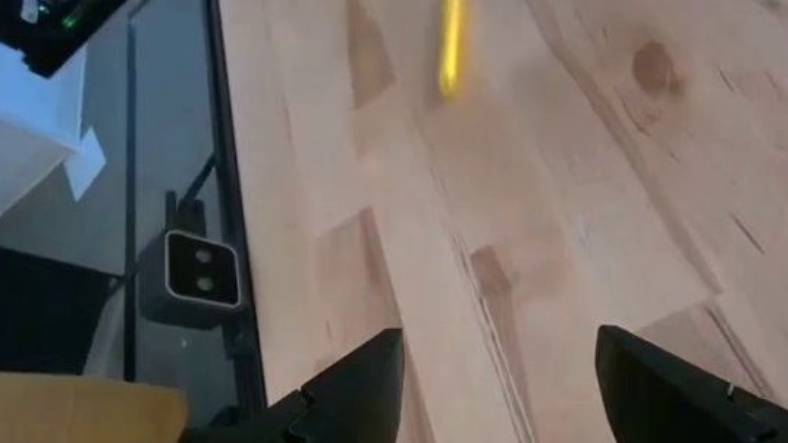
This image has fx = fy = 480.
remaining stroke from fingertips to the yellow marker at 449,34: 0.20 m.
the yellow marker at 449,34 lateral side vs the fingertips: Left.
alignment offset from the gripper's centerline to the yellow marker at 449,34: 0.02 m left, 0.08 m up.
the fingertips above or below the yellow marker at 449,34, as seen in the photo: Below.
